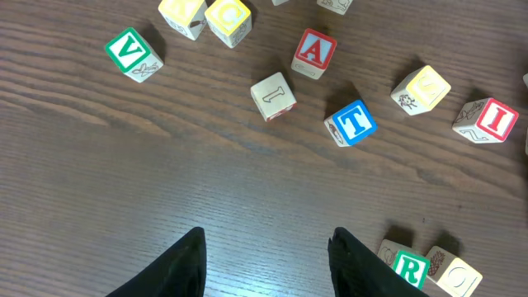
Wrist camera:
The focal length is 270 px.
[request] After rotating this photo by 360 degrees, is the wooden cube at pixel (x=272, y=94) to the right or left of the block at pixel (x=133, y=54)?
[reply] right
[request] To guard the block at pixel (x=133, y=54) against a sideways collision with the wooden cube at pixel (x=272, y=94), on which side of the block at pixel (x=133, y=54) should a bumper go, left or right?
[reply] right
